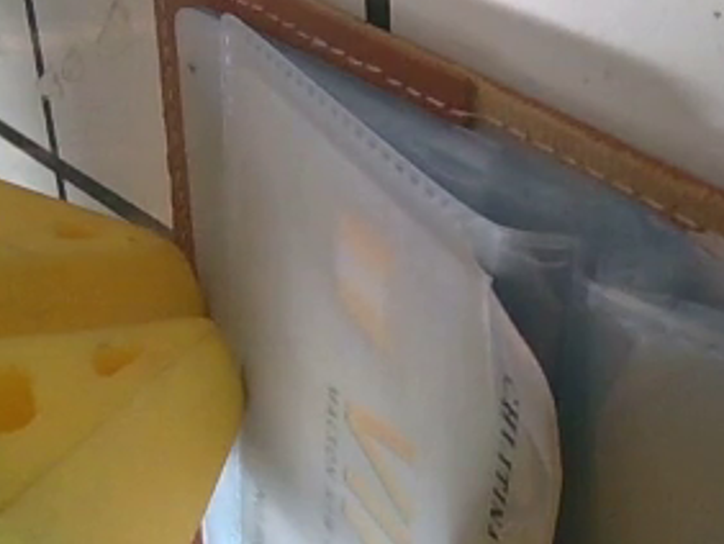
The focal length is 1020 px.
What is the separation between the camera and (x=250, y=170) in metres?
0.112

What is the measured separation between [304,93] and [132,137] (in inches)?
2.64

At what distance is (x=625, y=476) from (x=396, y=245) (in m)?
0.027

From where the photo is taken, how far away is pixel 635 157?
7.6cm

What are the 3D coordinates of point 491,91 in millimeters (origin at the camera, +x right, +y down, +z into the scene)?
(11, -16, 87)

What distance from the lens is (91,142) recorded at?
0.571ft

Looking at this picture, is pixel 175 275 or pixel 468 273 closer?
pixel 468 273

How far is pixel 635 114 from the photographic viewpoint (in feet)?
0.250

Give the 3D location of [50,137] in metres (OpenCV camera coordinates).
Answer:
(-0.056, -0.025, 0.191)

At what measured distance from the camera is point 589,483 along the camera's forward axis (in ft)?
0.272

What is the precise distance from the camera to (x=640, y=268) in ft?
0.248

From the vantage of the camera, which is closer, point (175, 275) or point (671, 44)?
point (671, 44)

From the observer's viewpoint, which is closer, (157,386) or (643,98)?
(643,98)

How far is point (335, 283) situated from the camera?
0.100m

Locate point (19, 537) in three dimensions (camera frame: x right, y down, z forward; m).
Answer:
(-0.030, 0.024, 0.095)

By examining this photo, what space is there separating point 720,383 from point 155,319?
8.4 cm

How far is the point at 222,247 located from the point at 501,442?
5.4cm

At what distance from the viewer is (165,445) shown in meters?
0.115

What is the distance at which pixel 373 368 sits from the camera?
98mm

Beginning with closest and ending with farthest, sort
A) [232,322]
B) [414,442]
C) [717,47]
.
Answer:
[717,47]
[414,442]
[232,322]

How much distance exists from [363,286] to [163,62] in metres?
0.052

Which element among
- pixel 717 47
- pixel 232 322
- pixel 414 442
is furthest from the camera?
pixel 232 322
